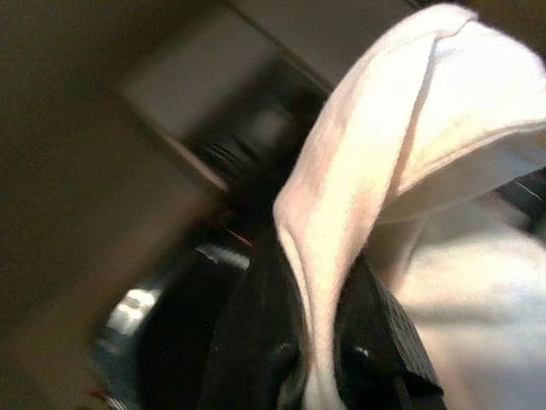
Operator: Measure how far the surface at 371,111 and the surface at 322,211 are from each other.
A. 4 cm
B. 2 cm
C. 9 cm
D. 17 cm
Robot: B. 2 cm
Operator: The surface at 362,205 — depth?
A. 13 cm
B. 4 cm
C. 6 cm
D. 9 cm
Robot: C. 6 cm
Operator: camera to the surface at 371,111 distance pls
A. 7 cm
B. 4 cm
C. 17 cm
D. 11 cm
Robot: A. 7 cm
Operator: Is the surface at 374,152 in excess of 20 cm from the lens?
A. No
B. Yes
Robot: A. No
